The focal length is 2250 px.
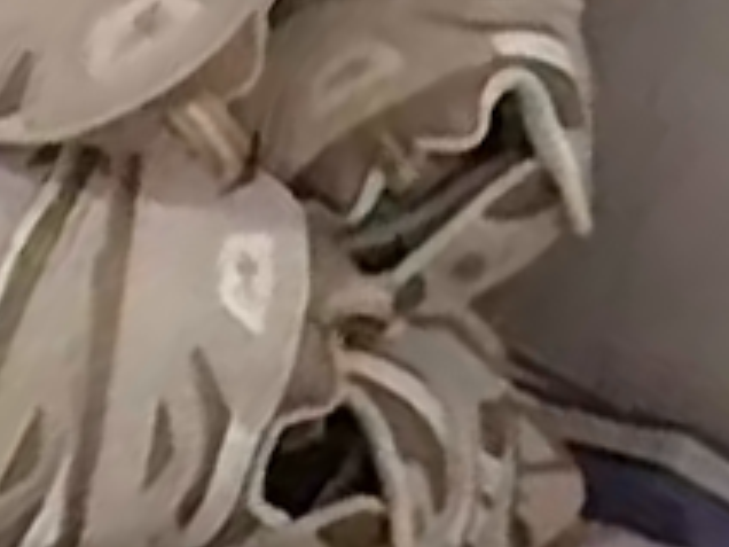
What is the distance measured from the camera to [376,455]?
0.818 meters

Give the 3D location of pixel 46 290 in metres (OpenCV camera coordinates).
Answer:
(-0.100, 0.005, 0.702)

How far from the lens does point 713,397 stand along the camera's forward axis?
3.602 ft

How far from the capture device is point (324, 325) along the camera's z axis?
0.734 metres

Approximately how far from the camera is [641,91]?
3.367 feet

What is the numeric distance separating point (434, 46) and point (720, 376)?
1.158 ft

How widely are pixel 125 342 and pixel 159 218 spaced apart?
4.4 cm

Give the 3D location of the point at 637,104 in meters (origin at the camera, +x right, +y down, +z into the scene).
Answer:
(0.125, -0.077, 1.033)

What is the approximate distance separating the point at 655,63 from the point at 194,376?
0.381 meters

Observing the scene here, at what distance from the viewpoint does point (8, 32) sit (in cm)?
68.5

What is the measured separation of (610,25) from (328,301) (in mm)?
331

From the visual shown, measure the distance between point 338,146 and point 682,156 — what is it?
0.314 meters

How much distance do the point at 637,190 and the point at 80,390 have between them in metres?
0.427

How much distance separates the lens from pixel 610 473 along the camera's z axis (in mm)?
1018

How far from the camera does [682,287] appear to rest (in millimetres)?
1073

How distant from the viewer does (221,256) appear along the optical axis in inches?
28.43

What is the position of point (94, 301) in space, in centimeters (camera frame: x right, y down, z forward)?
(-8.5, 0.9, 70.4)

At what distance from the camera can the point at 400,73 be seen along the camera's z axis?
2.604ft
